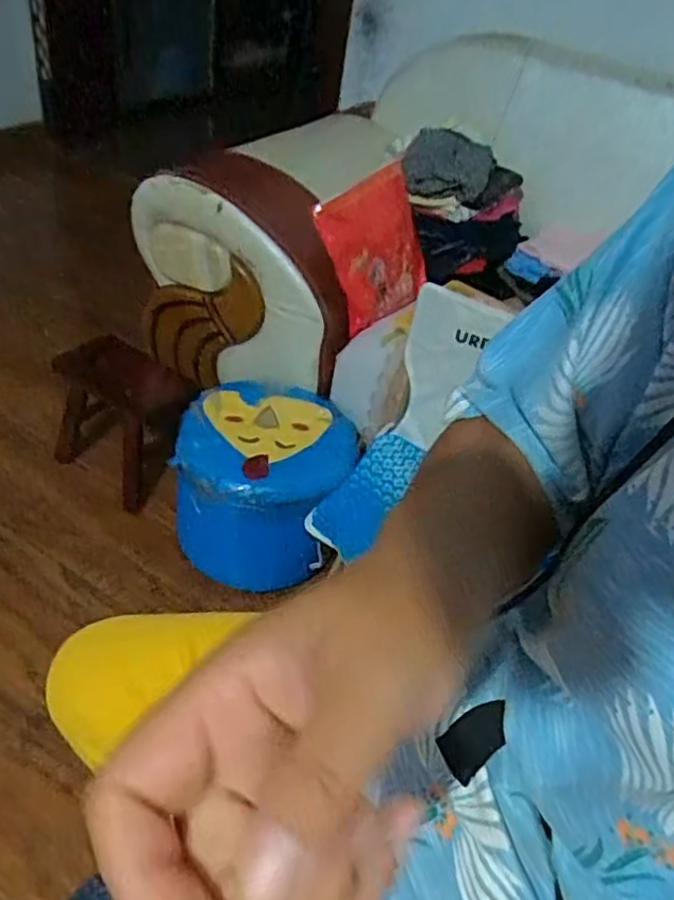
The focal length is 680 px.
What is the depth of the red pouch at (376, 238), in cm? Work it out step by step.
Edge pixels: (355, 185), (393, 313)
Physical span ≈ 22.5 cm
Span in pixels = sqrt((393 - 355)^2 + (313 - 185)^2) = 134 px
Distance = focal length * physical span / span in pixels = 680 * 22.5 / 134 = 114.2 cm
